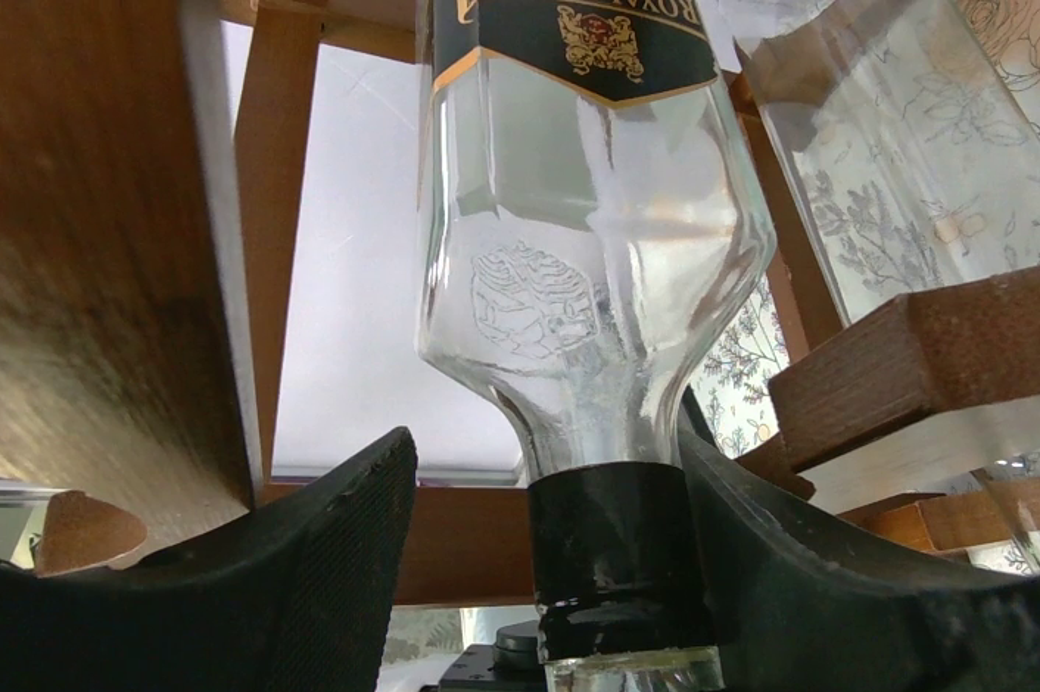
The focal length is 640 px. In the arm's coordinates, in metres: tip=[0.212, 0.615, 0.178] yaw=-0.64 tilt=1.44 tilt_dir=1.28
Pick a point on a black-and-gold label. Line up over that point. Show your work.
Black-and-gold label: at (620, 47)
Spot straight below the gripper: (1035, 471)
Error right in the picture ~ 0.053 m (as if seen from straight overhead; perspective puts the point's pixel left of the landing spot)
Error up in the picture ~ 0.067 m
Picture right, in the arm's axes = (cos(yaw), sin(yaw)) = (cos(-0.64), sin(-0.64)) = (0.802, -0.597)
Picture up, in the arm's axes = (-sin(yaw), cos(yaw)) = (0.597, 0.802)
Move = error right * picture right + error up * picture up = 0.053 * (0.802, -0.597) + 0.067 * (0.597, 0.802) = (0.083, 0.022) m
New position = tip + move = (0.212, 0.615) + (0.083, 0.022) = (0.295, 0.637) m
Length of the move = sqrt(0.083**2 + 0.022**2) = 0.086 m
Lined up before moving (within 0.02 m)? 0.086 >= 0.02, so no
